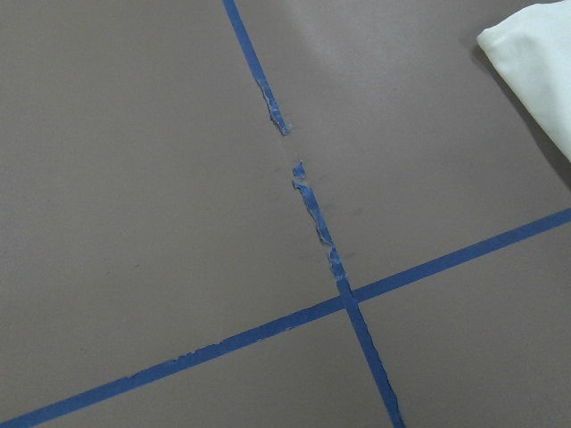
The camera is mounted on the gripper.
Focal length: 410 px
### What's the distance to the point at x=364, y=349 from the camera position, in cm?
29.9 centimetres

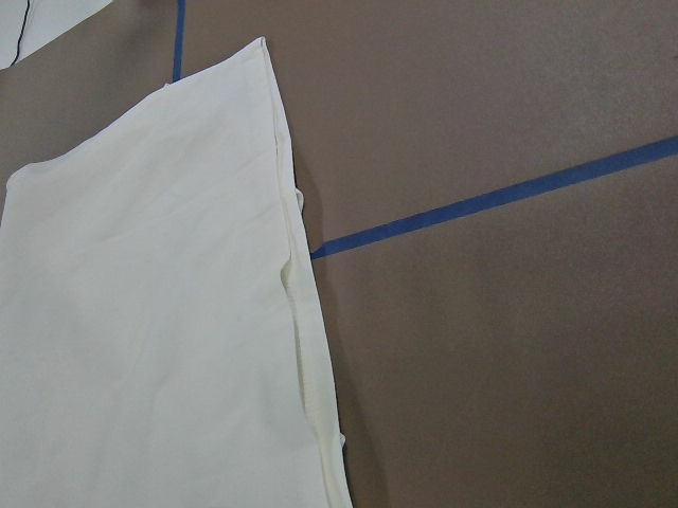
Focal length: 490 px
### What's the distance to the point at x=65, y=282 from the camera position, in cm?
42.9 centimetres

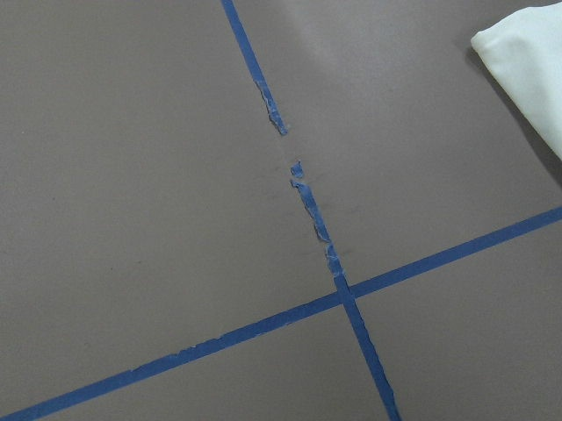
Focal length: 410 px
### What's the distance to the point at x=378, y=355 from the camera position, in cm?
29.9 centimetres

